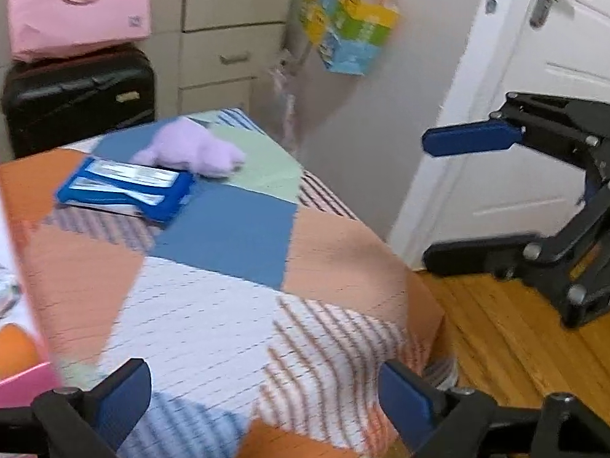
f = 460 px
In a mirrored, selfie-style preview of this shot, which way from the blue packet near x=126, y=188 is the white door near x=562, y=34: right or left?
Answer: Left.
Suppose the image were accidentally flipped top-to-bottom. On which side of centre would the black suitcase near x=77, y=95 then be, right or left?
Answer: Left.
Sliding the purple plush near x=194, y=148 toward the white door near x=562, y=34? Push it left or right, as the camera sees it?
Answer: Right.
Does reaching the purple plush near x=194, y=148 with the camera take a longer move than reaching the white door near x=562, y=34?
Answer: No.
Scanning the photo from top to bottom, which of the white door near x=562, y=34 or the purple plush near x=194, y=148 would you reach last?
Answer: The purple plush.
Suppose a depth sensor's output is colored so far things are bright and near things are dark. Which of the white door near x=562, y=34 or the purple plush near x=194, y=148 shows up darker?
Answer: The purple plush.
